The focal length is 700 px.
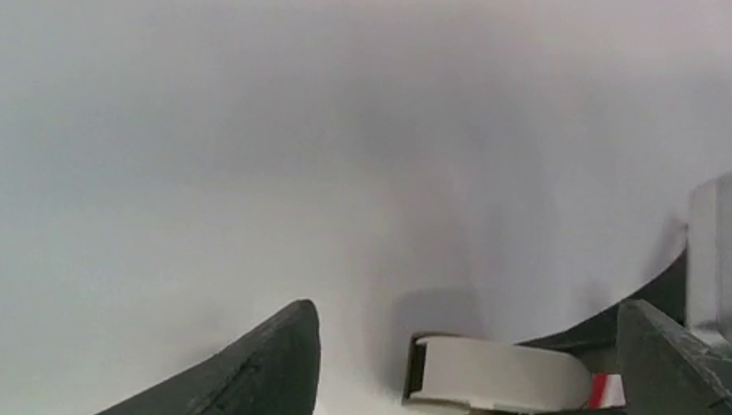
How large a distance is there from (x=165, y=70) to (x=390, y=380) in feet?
0.456

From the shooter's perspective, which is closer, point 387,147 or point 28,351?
point 28,351

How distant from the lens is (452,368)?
0.840 feet

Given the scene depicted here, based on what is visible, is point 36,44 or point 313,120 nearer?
point 36,44

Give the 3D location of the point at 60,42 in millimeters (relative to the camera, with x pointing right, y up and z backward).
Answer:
(-96, 52, -243)

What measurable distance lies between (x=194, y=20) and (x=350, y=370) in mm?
140

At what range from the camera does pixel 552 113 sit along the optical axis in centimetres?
35.2

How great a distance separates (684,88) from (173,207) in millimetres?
328

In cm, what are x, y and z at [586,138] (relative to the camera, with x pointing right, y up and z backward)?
(11.8, 3.7, -36.1)

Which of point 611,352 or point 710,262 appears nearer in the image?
point 710,262

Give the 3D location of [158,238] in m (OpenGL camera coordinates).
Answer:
(-0.066, -0.010, -0.241)

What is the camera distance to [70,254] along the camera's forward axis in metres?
0.228

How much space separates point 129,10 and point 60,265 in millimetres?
91

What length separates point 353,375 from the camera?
10.30 inches

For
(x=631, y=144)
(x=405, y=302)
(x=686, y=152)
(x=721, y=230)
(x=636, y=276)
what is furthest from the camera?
(x=686, y=152)

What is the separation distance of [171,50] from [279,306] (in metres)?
0.097

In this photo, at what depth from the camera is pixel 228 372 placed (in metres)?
0.105

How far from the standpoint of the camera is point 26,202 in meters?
0.226

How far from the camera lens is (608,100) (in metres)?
0.378

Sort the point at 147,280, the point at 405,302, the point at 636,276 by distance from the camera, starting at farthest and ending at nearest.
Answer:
1. the point at 636,276
2. the point at 405,302
3. the point at 147,280

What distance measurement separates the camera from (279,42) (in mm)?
283

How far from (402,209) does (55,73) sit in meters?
0.131

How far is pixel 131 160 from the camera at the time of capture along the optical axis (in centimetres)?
24.4
